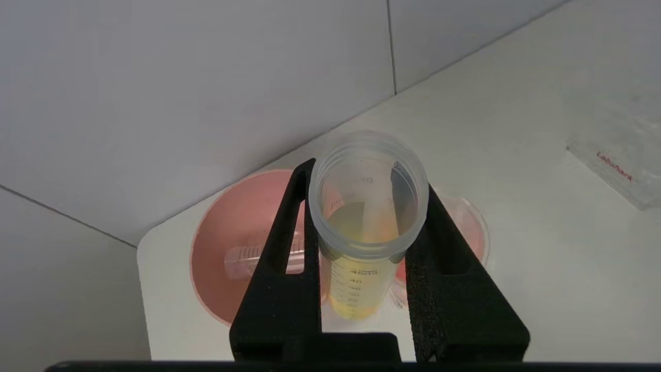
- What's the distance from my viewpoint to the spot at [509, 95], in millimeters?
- 400 millimeters
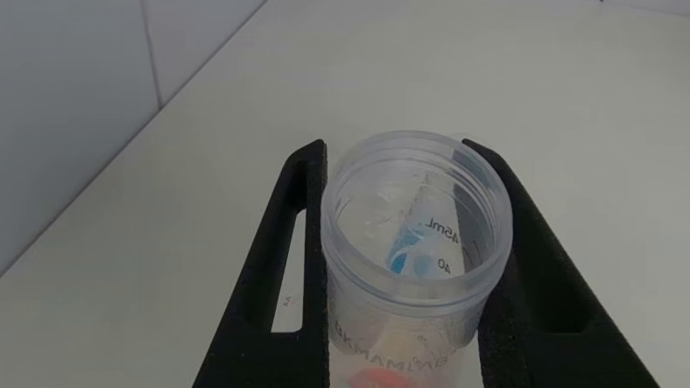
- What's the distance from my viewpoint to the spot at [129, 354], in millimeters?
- 321 millimeters
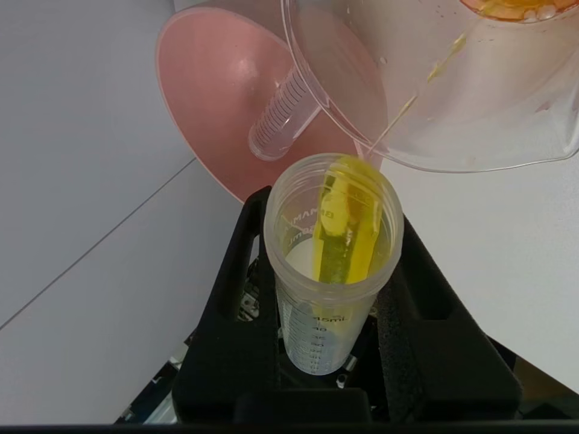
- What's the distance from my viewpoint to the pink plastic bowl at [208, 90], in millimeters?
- 267 millimeters
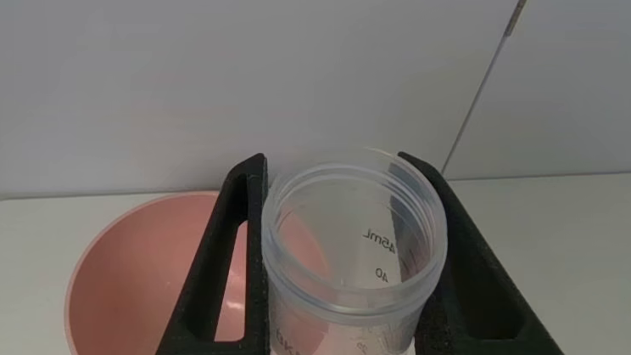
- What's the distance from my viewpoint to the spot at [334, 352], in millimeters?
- 93 millimeters
